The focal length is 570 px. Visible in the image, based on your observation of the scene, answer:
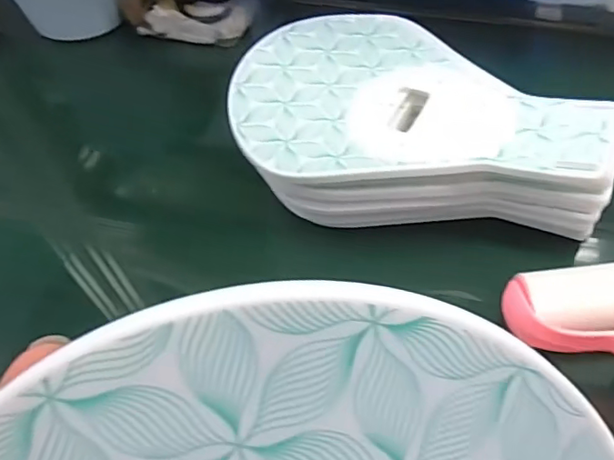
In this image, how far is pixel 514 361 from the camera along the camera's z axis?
12.3 centimetres

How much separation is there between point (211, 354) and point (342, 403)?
0.096ft

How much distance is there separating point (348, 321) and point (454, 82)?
33.2 cm

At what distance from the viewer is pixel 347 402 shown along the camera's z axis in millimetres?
119

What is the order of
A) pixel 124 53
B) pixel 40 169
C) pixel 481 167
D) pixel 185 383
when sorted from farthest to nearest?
pixel 40 169, pixel 124 53, pixel 481 167, pixel 185 383

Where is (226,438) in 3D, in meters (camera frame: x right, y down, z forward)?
(-0.015, 0.042, 0.117)

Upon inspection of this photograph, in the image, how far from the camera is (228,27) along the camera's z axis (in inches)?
22.69

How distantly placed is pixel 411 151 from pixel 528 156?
0.243 ft

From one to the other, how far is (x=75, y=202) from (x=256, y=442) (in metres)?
0.794

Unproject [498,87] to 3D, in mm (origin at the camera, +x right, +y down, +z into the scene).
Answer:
(139, -101, 389)

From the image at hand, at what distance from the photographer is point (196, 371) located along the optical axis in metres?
0.115

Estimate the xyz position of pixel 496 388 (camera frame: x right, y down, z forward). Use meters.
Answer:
(0.044, 0.036, 0.124)

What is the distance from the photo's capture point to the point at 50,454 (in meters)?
0.117

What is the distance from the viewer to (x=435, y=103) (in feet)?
1.295

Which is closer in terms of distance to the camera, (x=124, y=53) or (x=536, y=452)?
(x=536, y=452)

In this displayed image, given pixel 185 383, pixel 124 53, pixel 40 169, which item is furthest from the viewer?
pixel 40 169

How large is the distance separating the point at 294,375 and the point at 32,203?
0.789m

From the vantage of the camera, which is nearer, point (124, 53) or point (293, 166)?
point (293, 166)

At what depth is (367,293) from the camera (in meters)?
0.118

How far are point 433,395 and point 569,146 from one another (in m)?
0.260

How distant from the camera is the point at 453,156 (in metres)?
0.355

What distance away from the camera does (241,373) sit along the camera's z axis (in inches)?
4.58
